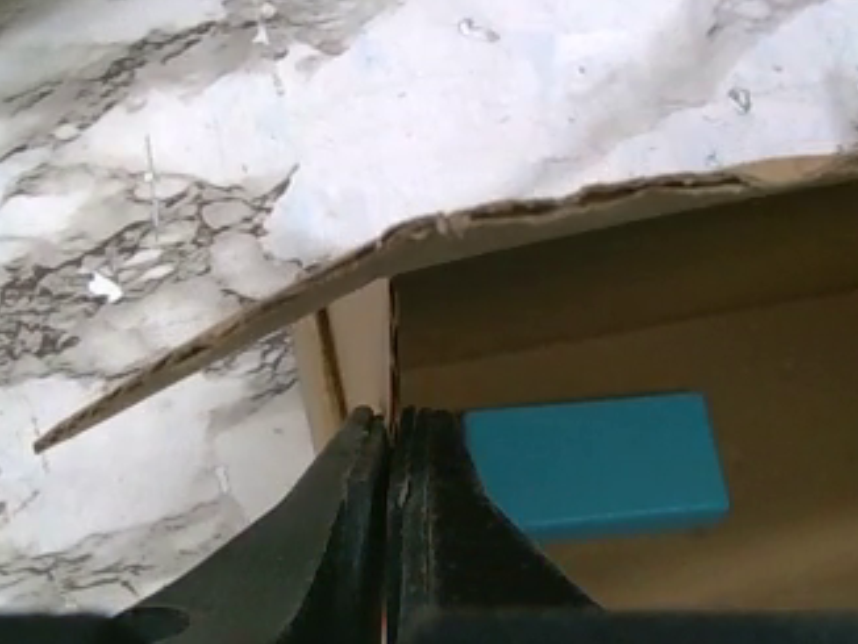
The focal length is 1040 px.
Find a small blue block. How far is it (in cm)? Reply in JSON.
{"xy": [598, 463], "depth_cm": 23.7}
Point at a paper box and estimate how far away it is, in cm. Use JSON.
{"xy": [835, 424], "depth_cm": 25.9}
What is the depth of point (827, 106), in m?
0.30
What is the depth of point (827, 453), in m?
0.26
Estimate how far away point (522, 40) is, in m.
0.30
